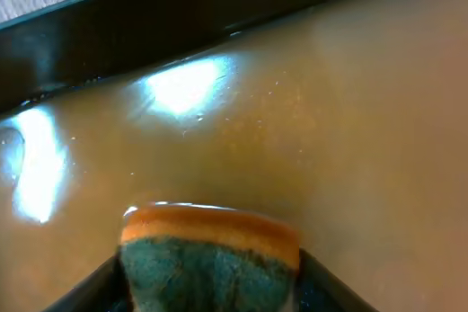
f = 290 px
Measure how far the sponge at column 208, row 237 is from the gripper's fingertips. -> 2.1 cm
